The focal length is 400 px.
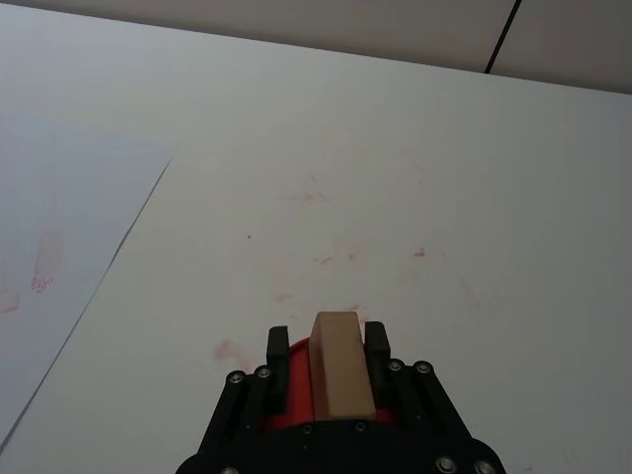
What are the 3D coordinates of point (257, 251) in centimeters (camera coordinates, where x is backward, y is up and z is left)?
(-24.5, -0.9, 3.6)

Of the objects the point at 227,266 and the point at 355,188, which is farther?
the point at 355,188

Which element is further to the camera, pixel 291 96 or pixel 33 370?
pixel 291 96

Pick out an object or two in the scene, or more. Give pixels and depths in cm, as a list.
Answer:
- stamp [339, 366]: 14.5 cm

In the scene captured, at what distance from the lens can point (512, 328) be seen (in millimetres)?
226

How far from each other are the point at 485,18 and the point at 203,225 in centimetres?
29.0

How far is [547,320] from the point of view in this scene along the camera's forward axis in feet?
0.756

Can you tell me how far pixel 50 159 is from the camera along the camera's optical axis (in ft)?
0.896

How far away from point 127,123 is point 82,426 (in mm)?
211

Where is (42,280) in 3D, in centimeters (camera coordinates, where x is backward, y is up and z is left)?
(-22.5, -2.5, 15.7)

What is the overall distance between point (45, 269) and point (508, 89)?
1.241 feet

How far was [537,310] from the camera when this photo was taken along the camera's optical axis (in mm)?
234

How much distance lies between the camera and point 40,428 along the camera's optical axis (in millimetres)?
182

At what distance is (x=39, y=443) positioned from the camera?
7.03 inches

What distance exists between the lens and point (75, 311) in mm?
216

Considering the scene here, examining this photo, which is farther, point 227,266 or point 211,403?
point 227,266

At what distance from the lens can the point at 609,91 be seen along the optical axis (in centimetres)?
36.9

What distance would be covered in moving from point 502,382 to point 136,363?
0.192 m
